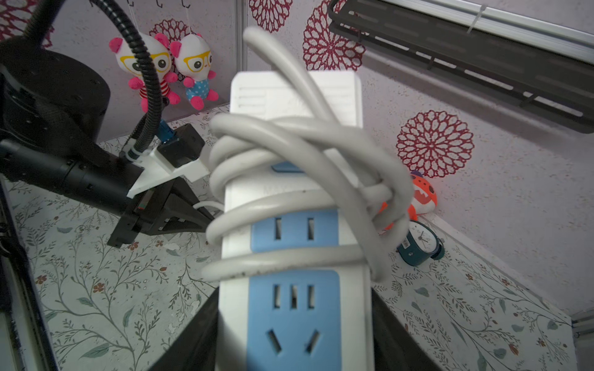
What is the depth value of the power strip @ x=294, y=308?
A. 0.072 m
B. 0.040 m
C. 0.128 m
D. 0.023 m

A.

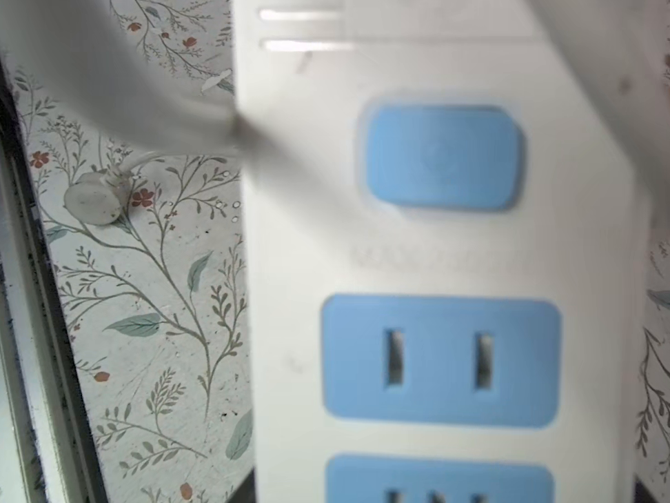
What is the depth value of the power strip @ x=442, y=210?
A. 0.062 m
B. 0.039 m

A.

